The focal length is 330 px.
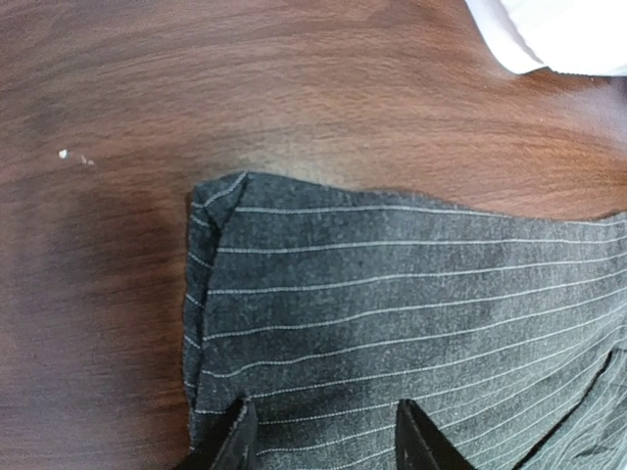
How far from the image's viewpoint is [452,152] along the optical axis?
0.403 feet

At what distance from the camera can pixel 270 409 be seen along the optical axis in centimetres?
9.4

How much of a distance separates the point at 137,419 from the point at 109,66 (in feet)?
0.373

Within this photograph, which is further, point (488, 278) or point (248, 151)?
point (488, 278)

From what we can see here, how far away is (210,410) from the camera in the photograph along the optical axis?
88 mm

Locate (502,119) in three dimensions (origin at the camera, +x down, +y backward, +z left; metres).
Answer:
(-0.060, -0.135, -0.087)

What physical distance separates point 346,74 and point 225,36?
0.045m

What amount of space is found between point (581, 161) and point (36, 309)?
0.281 meters

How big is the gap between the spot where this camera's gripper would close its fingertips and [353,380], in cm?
1.7

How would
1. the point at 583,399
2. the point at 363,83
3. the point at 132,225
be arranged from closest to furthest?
the point at 132,225
the point at 363,83
the point at 583,399

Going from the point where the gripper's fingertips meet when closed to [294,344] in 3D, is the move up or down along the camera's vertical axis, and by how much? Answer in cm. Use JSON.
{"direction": "up", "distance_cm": 2.3}

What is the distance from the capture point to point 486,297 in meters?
0.127

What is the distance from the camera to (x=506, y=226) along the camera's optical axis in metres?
0.133

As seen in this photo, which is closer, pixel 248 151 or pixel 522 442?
pixel 248 151

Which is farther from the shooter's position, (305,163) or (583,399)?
(583,399)

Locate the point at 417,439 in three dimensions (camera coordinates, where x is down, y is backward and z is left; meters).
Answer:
(0.046, -0.067, -0.023)

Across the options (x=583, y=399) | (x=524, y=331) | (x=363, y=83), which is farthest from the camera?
(x=583, y=399)

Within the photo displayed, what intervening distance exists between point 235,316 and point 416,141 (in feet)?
0.292

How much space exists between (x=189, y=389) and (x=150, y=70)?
0.331 feet

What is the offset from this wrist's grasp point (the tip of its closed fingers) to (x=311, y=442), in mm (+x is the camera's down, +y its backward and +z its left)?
(13, -4, 5)

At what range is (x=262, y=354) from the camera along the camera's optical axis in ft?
0.311

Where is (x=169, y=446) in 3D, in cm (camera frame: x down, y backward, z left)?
(6.6, -8.6, 5.0)

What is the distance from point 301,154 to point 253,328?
0.183ft

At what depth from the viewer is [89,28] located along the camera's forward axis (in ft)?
0.251

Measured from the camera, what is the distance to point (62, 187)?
0.252 feet

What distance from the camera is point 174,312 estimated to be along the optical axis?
8.9 cm

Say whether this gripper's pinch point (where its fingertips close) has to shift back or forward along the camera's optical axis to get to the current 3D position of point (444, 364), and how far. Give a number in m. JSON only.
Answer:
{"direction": "forward", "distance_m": 0.024}
